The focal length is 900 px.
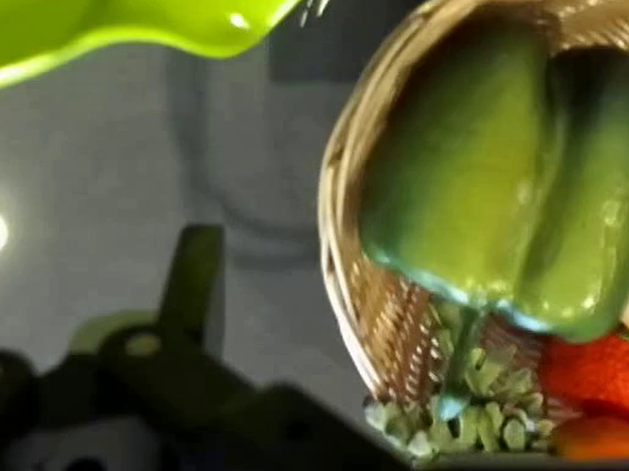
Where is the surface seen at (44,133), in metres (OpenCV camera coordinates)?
(-0.087, -0.033, 0.285)

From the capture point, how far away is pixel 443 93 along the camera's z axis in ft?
0.774

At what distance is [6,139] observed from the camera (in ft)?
0.934

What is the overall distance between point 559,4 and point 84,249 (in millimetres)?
176

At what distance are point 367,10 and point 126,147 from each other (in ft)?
0.295

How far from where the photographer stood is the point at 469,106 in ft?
0.758

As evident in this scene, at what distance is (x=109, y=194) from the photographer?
301 mm

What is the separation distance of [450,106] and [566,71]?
33 millimetres

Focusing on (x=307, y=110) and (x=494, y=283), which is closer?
(x=494, y=283)

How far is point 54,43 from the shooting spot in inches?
7.06

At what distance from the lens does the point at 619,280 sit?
0.756 ft

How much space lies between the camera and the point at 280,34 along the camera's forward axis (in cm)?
27.8

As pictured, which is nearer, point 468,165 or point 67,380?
point 67,380

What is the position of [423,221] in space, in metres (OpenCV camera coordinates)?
(0.028, -0.004, 0.234)

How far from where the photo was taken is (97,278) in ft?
1.048

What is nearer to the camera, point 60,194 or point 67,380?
point 67,380

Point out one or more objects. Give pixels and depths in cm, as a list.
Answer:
- round woven basket (341,156): 24.3 cm
- green pepper (517,182): 22.6 cm

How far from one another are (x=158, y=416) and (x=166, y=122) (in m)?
0.197
